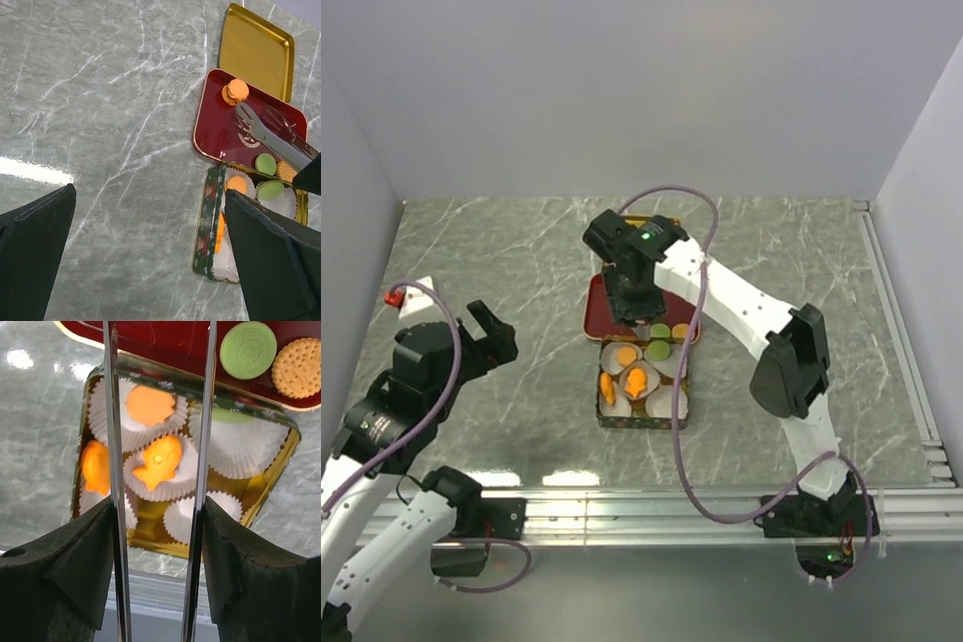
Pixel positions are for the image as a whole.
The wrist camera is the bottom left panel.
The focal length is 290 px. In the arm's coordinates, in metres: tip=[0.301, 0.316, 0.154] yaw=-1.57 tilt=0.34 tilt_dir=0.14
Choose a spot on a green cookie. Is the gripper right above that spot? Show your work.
Green cookie: pixel (248, 349)
Going straight down, the gripper lands at: (170, 418)
Error right in the image ~ 0.061 m
Error up in the image ~ 0.055 m
Image right, in the arm's axes = (cos(yaw), sin(yaw)) = (cos(-1.57), sin(-1.57)) = (0.001, -1.000)
Image up, in the arm's axes = (-sin(yaw), cos(yaw)) = (1.000, 0.001)
Move = error right * image right + error up * image up = 0.061 * (0.001, -1.000) + 0.055 * (1.000, 0.001) = (0.055, -0.061) m
Goal = tip + move = (0.301, 0.316) + (0.055, -0.061) = (0.356, 0.255) m
Length of the move = sqrt(0.055**2 + (-0.061)**2) = 0.082 m
Lined up (within 0.02 m)? 0.082 >= 0.02, so no
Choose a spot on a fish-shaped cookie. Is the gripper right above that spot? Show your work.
Fish-shaped cookie: pixel (159, 462)
Going straight down, the gripper lands at: (170, 418)
Error right in the image ~ -0.011 m
Error up in the image ~ -0.044 m
Image right, in the arm's axes = (cos(yaw), sin(yaw)) = (cos(-1.57), sin(-1.57)) = (0.001, -1.000)
Image up, in the arm's axes = (-sin(yaw), cos(yaw)) = (1.000, 0.001)
Move = error right * image right + error up * image up = -0.011 * (0.001, -1.000) + (-0.044) * (1.000, 0.001) = (-0.044, 0.011) m
Goal = tip + move = (0.301, 0.316) + (-0.044, 0.011) = (0.257, 0.327) m
Length of the move = sqrt((-0.044)**2 + 0.011**2) = 0.045 m
Lined up (within 0.02 m)? 0.045 >= 0.02, so no
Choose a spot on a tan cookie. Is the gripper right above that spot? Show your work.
Tan cookie: pixel (302, 367)
Going straight down, the gripper lands at: (170, 418)
Error right in the image ~ 0.106 m
Error up in the image ~ 0.041 m
Image right, in the arm's axes = (cos(yaw), sin(yaw)) = (cos(-1.57), sin(-1.57)) = (0.001, -1.000)
Image up, in the arm's axes = (-sin(yaw), cos(yaw)) = (1.000, 0.001)
Move = error right * image right + error up * image up = 0.106 * (0.001, -1.000) + 0.041 * (1.000, 0.001) = (0.041, -0.106) m
Goal = tip + move = (0.301, 0.316) + (0.041, -0.106) = (0.342, 0.210) m
Length of the move = sqrt(0.041**2 + (-0.106)**2) = 0.114 m
Lined up (within 0.02 m)? 0.114 >= 0.02, so no
